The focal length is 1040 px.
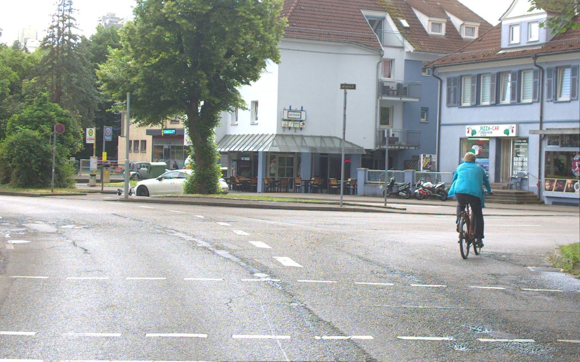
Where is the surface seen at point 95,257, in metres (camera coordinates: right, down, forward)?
(-2.86, 1.19, 15.39)

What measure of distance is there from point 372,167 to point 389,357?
46.7 metres

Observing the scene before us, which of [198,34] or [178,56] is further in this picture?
[178,56]

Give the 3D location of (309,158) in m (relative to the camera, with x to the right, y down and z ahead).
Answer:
(1.29, -1.18, 63.77)

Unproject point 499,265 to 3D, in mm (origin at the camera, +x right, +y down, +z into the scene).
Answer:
(3380, 1404, 16575)

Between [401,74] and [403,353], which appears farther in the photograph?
[401,74]

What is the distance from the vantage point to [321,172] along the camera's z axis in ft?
204

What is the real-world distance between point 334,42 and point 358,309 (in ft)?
163

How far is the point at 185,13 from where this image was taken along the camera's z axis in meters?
35.3

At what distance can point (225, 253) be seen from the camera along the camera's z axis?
16679 mm

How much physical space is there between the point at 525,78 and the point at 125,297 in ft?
142

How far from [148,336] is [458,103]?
49.1 meters

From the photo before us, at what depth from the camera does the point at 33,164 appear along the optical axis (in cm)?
4526

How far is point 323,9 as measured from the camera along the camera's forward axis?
203 feet

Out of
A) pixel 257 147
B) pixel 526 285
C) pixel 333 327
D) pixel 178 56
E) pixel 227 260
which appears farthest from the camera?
pixel 257 147

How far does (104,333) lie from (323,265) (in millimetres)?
6740

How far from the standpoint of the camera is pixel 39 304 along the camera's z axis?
1050cm

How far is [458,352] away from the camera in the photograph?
27.4 feet

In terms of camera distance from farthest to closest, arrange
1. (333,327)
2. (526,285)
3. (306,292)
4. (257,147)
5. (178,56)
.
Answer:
(257,147)
(178,56)
(526,285)
(306,292)
(333,327)

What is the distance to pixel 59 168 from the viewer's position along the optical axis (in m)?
46.4

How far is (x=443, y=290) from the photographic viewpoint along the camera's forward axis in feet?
41.6

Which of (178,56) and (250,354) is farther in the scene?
(178,56)

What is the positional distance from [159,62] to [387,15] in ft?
97.6
